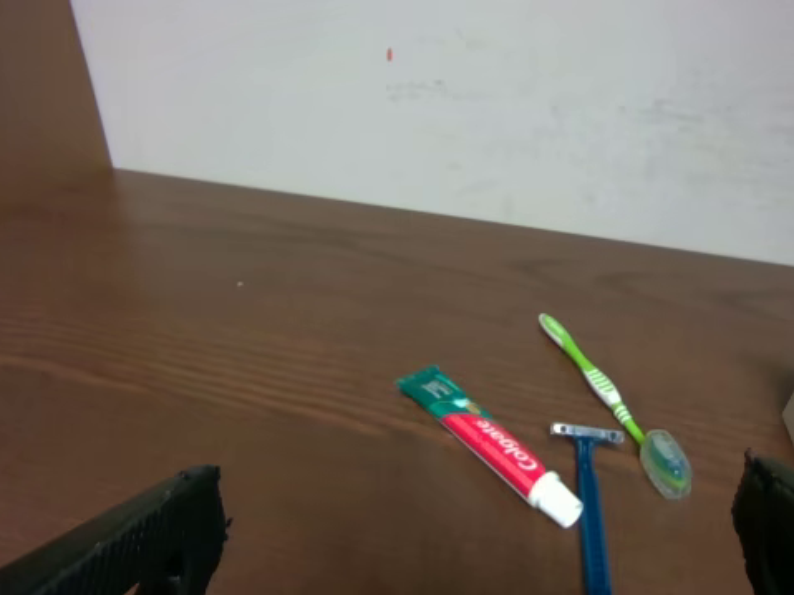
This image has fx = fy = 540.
> Taking the top-left corner as the origin, which would have the maximum y pixel coordinate, the razor at pixel (x=587, y=496) or the green toothbrush at pixel (x=600, y=385)?
The razor.
> If a perception system reported the razor at pixel (x=587, y=496)'s side relative to the gripper in the camera view with left and right swapped by a bug, which side would it report, right or left?
Left.
> To slide the razor at pixel (x=587, y=496) toward the centre of the photo, which side of it should you push on, right or left?
Right.
